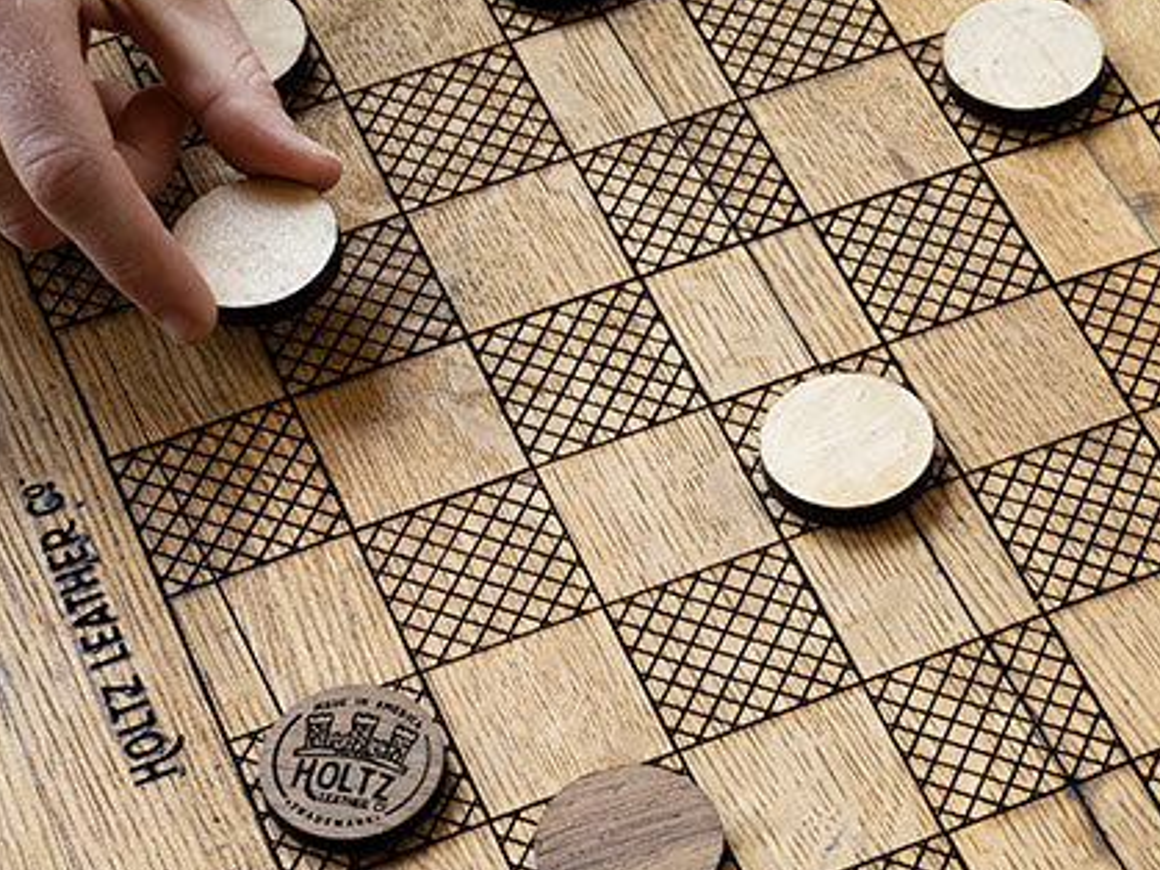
From the camera, how far is the checker piece with holtz logo near 352,766?
=> Approx. 794 mm
Is the separation between the point at 759,544 and the camera under 340 mm?
=> Nope
Between the checker piece with holtz logo near 352,766 and the point at 687,646, what's the distance?
=> Approx. 78 mm
Between the point at 759,544 and the point at 1097,62, how far is it?
=> Approx. 154 mm
Range to the point at 1097,62?
=> Approx. 899 mm
